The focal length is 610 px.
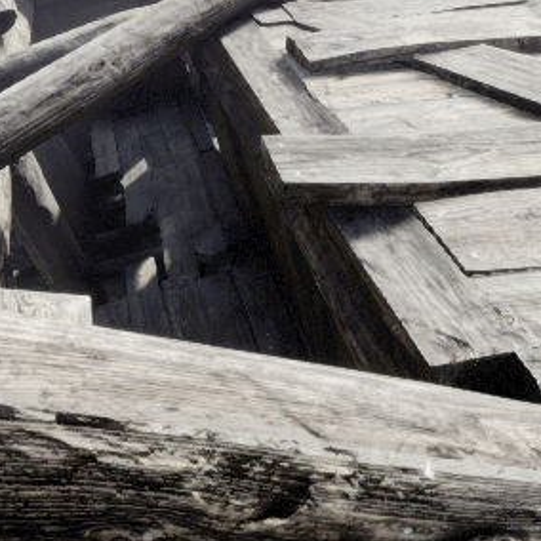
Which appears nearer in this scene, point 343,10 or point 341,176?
point 341,176

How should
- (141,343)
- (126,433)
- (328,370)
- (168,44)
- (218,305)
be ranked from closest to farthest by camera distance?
(126,433) < (141,343) < (328,370) < (168,44) < (218,305)

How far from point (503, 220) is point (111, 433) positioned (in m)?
2.23

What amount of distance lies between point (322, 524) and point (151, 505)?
0.35 m

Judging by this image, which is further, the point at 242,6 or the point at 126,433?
the point at 242,6

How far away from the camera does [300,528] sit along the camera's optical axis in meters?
1.26

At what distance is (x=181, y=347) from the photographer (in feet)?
4.36

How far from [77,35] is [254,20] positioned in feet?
5.38

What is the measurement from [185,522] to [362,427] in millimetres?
426

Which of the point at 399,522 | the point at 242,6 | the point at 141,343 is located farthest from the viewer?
the point at 242,6

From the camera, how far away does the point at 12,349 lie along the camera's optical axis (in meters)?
1.05

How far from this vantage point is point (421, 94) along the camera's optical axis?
387cm

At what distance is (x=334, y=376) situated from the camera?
1489 millimetres

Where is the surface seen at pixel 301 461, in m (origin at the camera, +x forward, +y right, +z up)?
(1.26, 0.04, -0.35)

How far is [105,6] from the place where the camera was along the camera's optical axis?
9.11 metres

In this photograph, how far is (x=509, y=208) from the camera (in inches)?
115

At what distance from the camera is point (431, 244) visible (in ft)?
9.12

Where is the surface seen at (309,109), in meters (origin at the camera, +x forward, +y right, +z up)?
(3.82, 0.22, 1.01)

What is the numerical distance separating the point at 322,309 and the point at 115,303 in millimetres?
3103

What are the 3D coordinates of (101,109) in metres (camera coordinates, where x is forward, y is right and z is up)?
(10.57, -3.09, 2.95)

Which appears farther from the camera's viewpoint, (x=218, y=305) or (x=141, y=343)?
(x=218, y=305)

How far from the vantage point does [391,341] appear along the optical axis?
273cm

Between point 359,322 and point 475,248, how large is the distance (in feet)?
2.16
